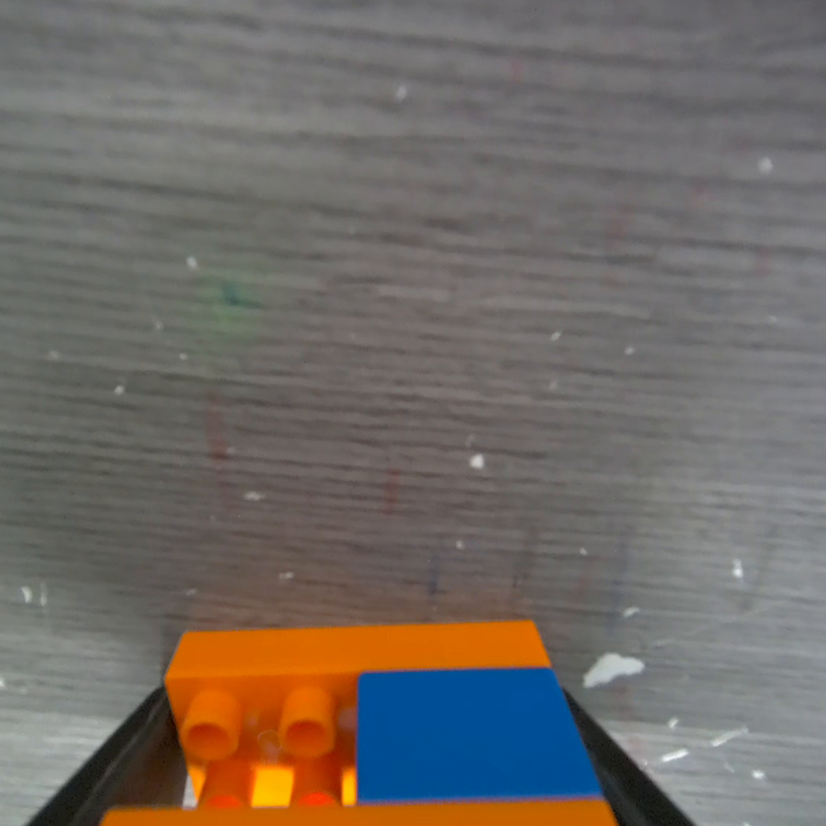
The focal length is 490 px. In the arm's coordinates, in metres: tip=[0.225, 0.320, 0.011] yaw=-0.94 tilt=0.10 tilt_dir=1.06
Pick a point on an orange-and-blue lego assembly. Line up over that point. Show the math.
Orange-and-blue lego assembly: at (351, 648)
Spot straight below the gripper: (377, 709)
Gap right in the image ≈ -0.004 m
Gap up in the image ≈ 0.019 m
Image right, in the arm's axes = (cos(yaw), sin(yaw)) = (cos(-0.94), sin(-0.94)) = (0.590, -0.808)
Image up, in the arm's axes = (-sin(yaw), cos(yaw)) = (0.808, 0.590)
Move = gap right × image right + gap up × image up = -0.004 × (0.590, -0.808) + 0.019 × (0.808, 0.590) = (0.013, 0.014) m
Target = tip + move = (0.225, 0.320) + (0.013, 0.014) = (0.238, 0.334) m
Distance to move = √(0.013² + 0.014²) = 0.019 m
Lined up before the move (within 0.02 m)? 0.019 < 0.02, so yes
